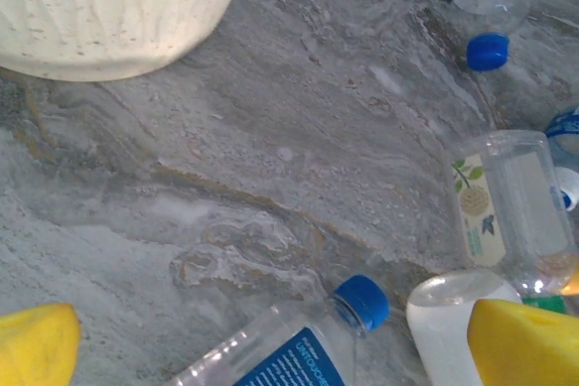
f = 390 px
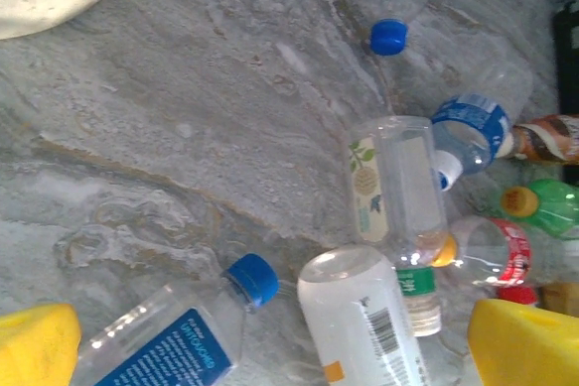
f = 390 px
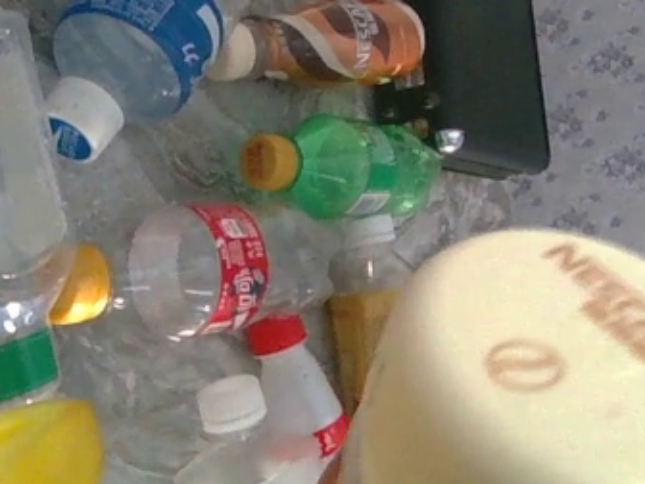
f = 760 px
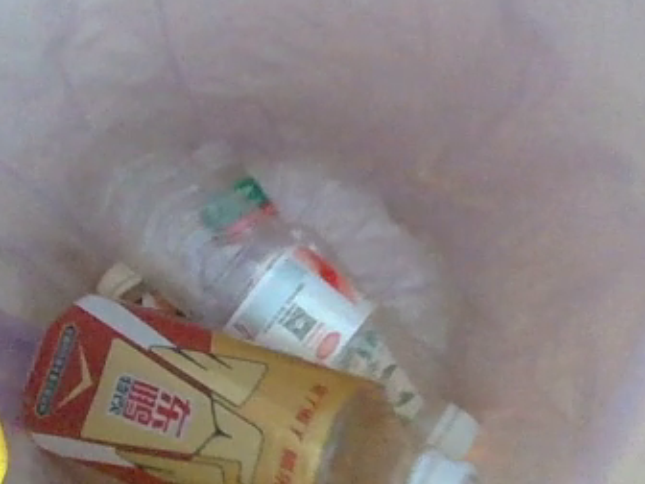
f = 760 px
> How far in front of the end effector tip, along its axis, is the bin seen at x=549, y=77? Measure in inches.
7.1
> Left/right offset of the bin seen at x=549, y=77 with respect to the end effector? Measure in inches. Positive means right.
2.4
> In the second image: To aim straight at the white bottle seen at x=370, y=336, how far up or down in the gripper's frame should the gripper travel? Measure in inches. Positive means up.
-4.5
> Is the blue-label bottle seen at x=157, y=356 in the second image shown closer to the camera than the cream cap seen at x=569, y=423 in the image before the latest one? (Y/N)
N.
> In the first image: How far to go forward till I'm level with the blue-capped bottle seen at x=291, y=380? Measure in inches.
2.2
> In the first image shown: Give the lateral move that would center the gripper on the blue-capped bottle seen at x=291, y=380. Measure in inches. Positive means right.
0.4
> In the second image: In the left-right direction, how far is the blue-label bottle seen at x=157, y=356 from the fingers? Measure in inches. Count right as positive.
-2.1
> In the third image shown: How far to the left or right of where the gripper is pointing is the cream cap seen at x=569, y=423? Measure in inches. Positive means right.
0.5
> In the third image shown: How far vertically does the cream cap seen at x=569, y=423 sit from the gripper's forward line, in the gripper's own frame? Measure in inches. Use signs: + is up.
1.3
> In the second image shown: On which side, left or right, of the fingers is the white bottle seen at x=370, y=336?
right
